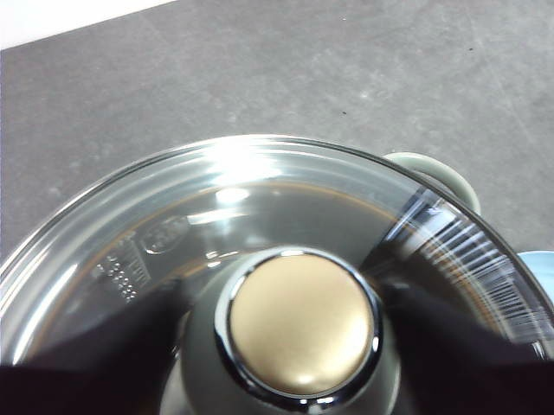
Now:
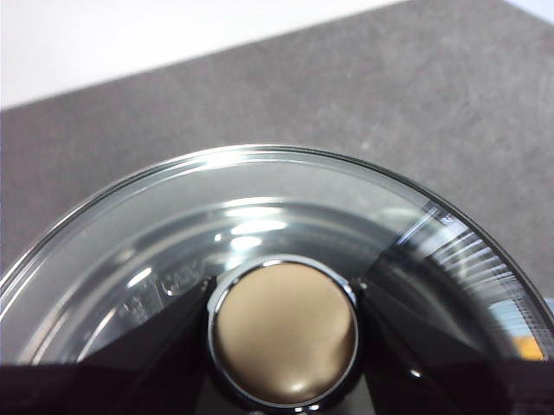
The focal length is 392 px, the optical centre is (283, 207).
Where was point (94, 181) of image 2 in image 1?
[69, 139]
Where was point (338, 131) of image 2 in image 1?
[334, 80]
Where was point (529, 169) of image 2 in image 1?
[537, 118]
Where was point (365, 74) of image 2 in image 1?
[362, 17]
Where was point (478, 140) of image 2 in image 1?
[484, 87]
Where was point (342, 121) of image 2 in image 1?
[338, 69]
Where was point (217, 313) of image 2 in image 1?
moved
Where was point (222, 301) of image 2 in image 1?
moved
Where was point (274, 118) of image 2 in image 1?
[264, 66]
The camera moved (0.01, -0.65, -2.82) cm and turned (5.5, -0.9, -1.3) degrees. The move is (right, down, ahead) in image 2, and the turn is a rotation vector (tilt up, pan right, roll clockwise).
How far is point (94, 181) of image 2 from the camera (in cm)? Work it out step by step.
Match in image 1: (69, 139)
Lens distortion: small
With the camera's turn undone = (69, 139) rotated by (-5.5, 0.9, 1.3) degrees = (81, 173)
Disparity in x = 81 - 94 = -13 px
Pixels from centre = 81 - 283 = -202 px
Depth = (focal length * move right - pixels from centre * move ahead) / disparity = (392 * 0.01 - (-202) * (-2.82)) / (-13) = (3.92 - 569.64) / (-13) = -565.72 / (-13) = 43.5 cm
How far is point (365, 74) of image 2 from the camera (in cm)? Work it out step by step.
Match in image 1: (362, 17)
Lens distortion: small
With the camera's turn undone = (362, 17) rotated by (-5.5, 0.9, 1.3) degrees = (369, 63)
Disparity in y = 63 - 74 = -11 px
Pixels from centre = 63 - 207 = -144 px
Depth = (focal length * move down - pixels from centre * move ahead) / disparity = (392 * (-0.65) - (-144) * (-2.82)) / (-11) = (-254.8 - 406.08) / (-11) = -660.88 / (-11) = 60.1 cm
